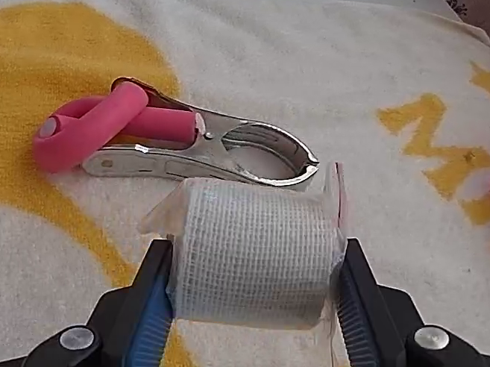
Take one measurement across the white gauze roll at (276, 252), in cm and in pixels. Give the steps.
Real size ~ 4.0 cm
Edges: (173, 254), (343, 252)
Apparent size = sqrt((343 - 173)**2 + (254 - 252)**2) = 170 px
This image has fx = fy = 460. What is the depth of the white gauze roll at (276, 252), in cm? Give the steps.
Distance from the camera = focal length * real size / apparent size = 460 * 4.0 / 170 = 10.8 cm
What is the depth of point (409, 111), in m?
0.315
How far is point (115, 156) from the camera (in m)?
0.205
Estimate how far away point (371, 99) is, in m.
0.310
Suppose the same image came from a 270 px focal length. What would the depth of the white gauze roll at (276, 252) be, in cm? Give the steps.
Distance from the camera = focal length * real size / apparent size = 270 * 4.0 / 170 = 6.4 cm
